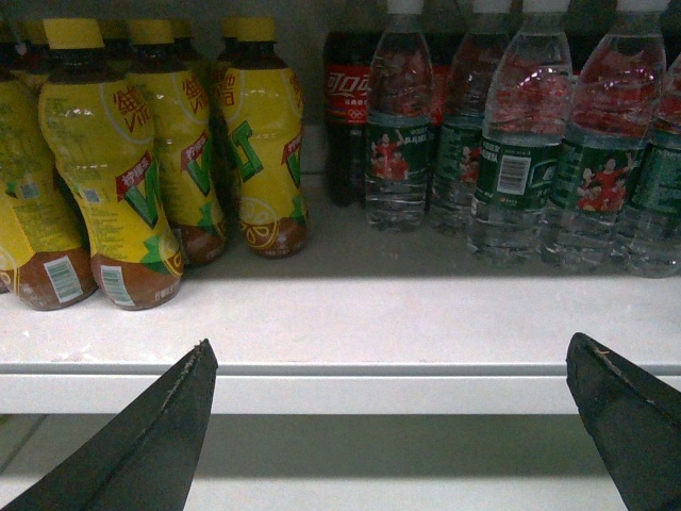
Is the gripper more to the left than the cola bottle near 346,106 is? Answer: No
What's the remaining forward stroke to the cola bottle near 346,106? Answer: Around 40.0cm
